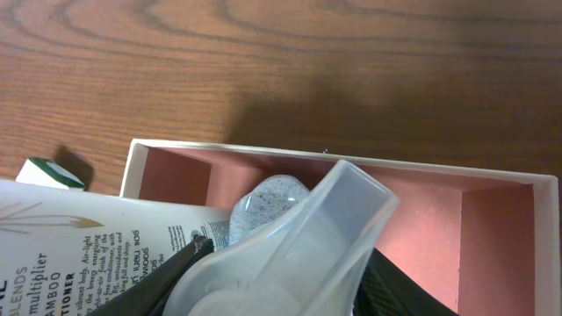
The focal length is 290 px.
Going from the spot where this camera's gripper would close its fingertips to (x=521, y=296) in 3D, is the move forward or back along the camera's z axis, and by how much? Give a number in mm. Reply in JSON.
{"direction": "forward", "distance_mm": 19}

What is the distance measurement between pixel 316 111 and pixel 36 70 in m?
0.319

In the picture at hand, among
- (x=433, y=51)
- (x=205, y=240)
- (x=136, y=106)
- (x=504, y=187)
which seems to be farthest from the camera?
(x=136, y=106)

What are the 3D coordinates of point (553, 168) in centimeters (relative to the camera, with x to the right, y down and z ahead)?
(17.8, 0.7, 18.3)

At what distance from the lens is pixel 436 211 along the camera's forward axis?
0.631ft

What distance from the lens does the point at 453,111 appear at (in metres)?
0.203

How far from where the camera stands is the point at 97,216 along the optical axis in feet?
0.263

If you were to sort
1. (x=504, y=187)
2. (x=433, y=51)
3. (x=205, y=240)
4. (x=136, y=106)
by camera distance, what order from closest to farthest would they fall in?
1. (x=205, y=240)
2. (x=504, y=187)
3. (x=433, y=51)
4. (x=136, y=106)

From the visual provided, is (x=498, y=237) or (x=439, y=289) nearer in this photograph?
(x=498, y=237)

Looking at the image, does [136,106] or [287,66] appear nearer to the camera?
[287,66]

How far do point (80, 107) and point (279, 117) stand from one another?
0.213m

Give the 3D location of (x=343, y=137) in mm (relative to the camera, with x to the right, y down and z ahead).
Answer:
(50, -15, 219)

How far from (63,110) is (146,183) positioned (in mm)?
210

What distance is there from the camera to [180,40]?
0.897ft

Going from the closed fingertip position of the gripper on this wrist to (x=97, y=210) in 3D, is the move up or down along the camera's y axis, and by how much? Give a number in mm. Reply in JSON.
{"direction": "up", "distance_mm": 19}

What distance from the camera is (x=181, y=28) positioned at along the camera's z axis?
0.275 metres

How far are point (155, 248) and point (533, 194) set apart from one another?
14.2 cm

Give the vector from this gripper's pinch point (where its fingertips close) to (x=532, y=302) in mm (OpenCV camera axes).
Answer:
(97, 20, 13)

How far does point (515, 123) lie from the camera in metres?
0.192

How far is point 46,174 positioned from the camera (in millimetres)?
249

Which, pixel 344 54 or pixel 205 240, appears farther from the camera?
pixel 344 54

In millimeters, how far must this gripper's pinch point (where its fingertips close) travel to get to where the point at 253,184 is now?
136

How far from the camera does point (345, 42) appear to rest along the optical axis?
232 mm

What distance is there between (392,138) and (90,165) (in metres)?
0.276

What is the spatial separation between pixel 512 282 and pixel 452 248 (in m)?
0.066

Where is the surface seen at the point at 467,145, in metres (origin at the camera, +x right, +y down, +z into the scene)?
(0.132, -0.008, 0.197)

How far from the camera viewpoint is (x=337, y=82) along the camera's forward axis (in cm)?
22.8
